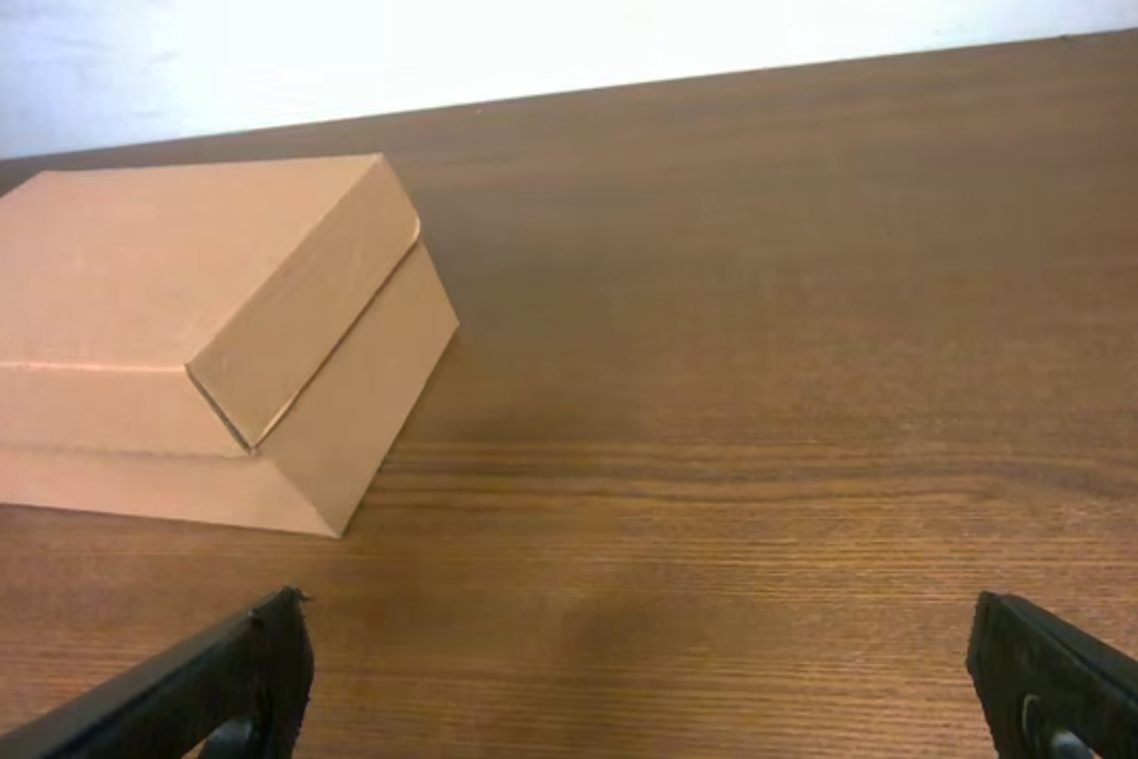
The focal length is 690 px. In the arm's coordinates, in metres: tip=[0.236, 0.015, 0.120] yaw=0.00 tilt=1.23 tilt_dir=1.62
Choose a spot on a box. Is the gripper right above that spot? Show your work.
Box: pixel (190, 336)
Spot straight below the gripper: below the picture
Offset right in the picture ≈ -0.153 m
Offset up in the picture ≈ 0.121 m
Picture right, in the arm's axes = (cos(yaw), sin(yaw)) = (cos(0.00), sin(0.00)) = (1.000, 0.000)
Picture up, in the arm's axes = (-sin(yaw), cos(yaw)) = (0.000, 1.000)
Move = offset right · picture right + offset up · picture up = -0.153 · (1.000, 0.000) + 0.121 · (0.000, 1.000) = (-0.153, 0.121) m
Target = tip + move = (0.236, 0.015) + (-0.153, 0.121) = (0.083, 0.136) m
Length of the move = √((-0.153)² + 0.121²) = 0.195 m
Lined up (within 0.02 m)? 0.195 ≥ 0.02, so no
